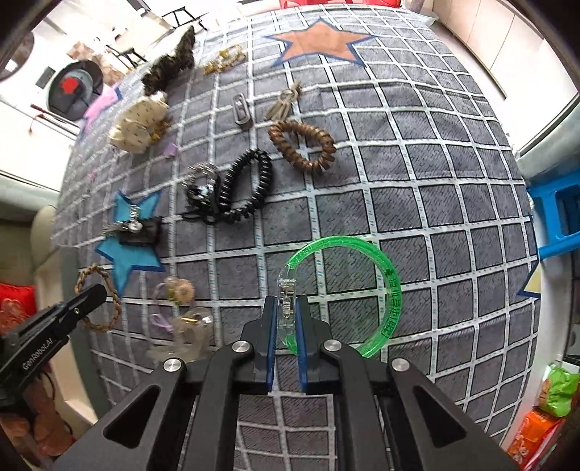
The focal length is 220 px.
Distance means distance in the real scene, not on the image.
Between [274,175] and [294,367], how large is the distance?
154 mm

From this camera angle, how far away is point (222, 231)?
180 mm

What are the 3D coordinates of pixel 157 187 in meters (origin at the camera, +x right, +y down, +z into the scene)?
(-0.135, -0.064, 0.204)

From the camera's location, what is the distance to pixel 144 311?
7.42 inches

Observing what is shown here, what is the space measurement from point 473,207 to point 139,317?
334mm

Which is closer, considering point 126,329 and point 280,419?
point 280,419

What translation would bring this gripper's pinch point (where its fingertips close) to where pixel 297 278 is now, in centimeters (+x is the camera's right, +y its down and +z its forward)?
(0.9, -1.4, 3.3)

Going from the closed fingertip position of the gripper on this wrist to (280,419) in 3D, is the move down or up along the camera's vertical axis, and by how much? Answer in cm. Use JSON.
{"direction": "down", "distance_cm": 11.1}

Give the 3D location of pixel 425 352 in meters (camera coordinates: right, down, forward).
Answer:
(0.110, 0.082, 0.134)

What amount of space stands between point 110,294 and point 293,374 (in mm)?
226

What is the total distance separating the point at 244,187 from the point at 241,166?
0.73 inches

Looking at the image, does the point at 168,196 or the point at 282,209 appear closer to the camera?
the point at 282,209

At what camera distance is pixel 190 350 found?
0.555ft

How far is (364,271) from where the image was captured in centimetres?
15.3

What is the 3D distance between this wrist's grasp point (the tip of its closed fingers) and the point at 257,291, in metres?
0.04

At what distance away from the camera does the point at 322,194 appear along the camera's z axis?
16.6 centimetres

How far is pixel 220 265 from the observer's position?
0.18 meters

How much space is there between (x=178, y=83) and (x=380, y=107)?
272mm

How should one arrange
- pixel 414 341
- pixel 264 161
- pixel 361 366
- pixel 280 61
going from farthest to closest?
1. pixel 280 61
2. pixel 264 161
3. pixel 414 341
4. pixel 361 366

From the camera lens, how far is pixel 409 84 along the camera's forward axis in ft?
0.53

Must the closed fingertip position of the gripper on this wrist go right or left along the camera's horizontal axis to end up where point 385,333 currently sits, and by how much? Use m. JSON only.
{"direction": "right", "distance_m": 0.062}

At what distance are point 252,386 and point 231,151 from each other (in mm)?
189

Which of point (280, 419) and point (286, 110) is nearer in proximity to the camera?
point (280, 419)

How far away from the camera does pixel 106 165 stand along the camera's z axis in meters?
0.24

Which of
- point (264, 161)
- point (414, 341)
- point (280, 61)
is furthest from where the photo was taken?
point (280, 61)

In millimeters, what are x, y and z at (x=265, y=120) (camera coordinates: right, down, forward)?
(-17, -120, 186)

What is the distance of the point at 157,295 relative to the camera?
0.19 meters
